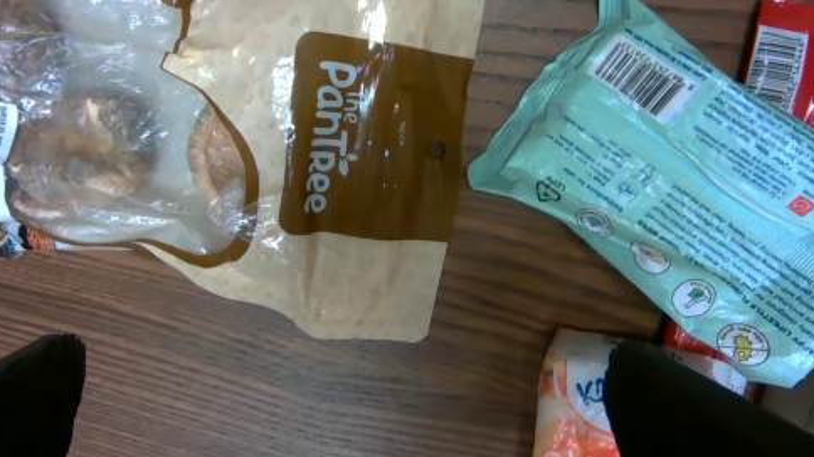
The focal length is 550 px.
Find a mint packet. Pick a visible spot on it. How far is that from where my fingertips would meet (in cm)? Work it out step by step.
Where the fingertips would meet: pixel (345, 365), depth ≈ 9.5 cm
Mint packet: pixel (688, 194), depth ≈ 16.9 cm
Forward = object depth - fingertip depth = 16.9 - 9.5 = 7.4 cm
Right of the fingertips ≈ 10.7 cm
Down from the fingertips ≈ -2.6 cm
Distance = √(forward² + right² + down²) = √(7.4² + 10.7² + (-2.6)²) = 13.3 cm
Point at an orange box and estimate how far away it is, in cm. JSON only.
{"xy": [574, 407], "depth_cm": 18.8}
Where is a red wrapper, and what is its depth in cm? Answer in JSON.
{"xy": [804, 41], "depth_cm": 17.8}
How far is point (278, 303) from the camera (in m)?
0.208
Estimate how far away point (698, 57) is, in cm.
16.6
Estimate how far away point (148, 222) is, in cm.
20.7
